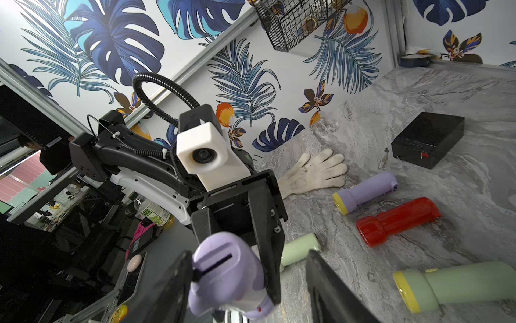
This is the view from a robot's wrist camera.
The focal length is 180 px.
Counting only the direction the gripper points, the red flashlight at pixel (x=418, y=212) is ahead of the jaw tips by 17 centimetres.
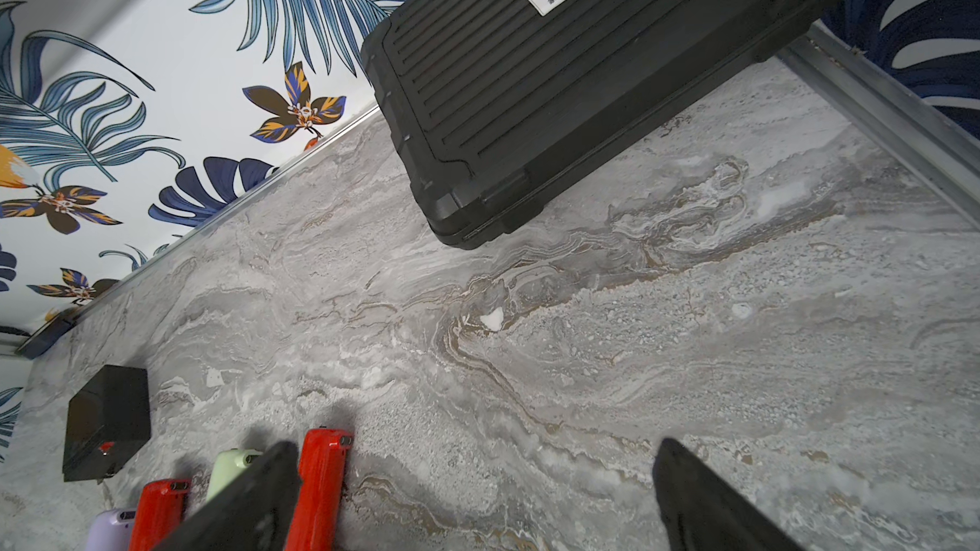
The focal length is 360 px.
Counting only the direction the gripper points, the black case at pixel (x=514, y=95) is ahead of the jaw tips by 25 centimetres.
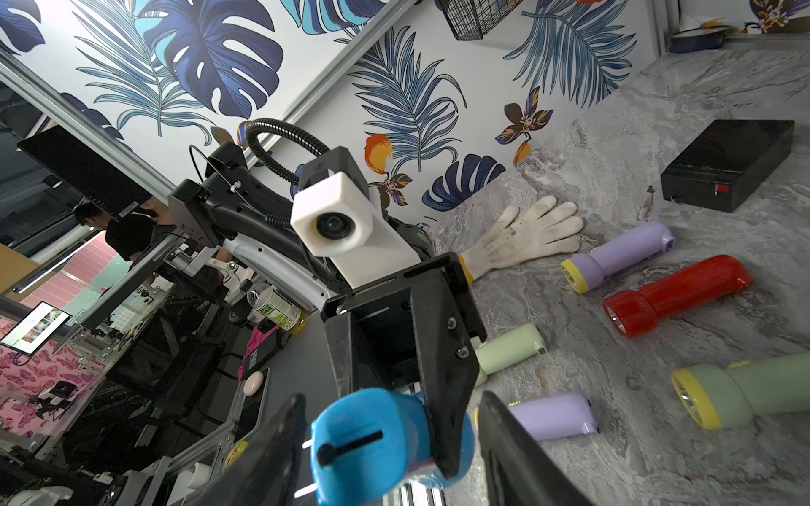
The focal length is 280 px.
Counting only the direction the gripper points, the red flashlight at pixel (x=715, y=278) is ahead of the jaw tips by 19 centimetres.
